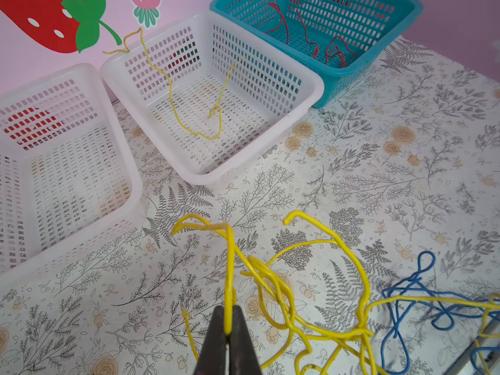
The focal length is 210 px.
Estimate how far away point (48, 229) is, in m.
0.38
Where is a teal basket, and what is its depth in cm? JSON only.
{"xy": [369, 22], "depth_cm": 45.3}
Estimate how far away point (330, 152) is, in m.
0.39
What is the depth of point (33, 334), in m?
0.31
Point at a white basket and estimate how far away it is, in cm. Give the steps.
Position in the image: (273, 88)
Opposite edges: (147, 135), (266, 42)
Span in the image = √((266 − 147)² + (135 − 42)²) = 151 px
Real span ≈ 26.3 cm
Depth = focal length × real span / span in the image = 210 × 26.3 / 151 = 36.6 cm
